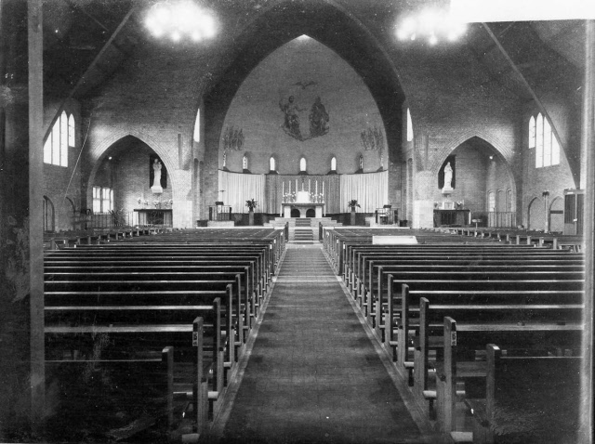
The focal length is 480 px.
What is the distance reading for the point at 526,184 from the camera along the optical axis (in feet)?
76.6

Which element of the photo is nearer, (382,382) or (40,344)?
(40,344)

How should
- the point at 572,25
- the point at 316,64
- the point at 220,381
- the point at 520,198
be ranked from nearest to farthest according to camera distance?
the point at 220,381, the point at 572,25, the point at 520,198, the point at 316,64

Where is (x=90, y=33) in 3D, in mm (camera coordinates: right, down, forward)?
(-7813, -7111, 18000)

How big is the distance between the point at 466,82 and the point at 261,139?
43.3 feet

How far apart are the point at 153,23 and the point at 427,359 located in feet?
70.1

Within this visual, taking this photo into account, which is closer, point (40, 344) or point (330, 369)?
point (40, 344)

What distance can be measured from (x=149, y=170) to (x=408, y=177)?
48.5ft

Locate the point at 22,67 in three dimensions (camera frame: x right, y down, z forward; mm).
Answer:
(-1772, -999, 3074)

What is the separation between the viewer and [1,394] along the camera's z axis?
293cm

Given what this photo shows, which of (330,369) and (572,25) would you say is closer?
(330,369)

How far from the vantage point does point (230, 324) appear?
4176mm

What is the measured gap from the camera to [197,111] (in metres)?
23.5

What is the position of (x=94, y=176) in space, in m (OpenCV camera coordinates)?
(-10.46, -2.37, 24.55)

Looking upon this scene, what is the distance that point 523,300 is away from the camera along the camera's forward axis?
400 centimetres

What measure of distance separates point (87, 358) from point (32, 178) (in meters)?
1.41

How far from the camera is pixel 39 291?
10.0ft

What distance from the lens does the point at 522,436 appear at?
245 centimetres

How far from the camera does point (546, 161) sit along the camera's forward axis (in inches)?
864

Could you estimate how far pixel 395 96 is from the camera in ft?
89.2

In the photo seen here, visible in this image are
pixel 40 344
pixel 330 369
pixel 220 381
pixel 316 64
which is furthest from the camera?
pixel 316 64

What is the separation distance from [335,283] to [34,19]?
24.6ft

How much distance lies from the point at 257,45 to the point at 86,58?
997 centimetres
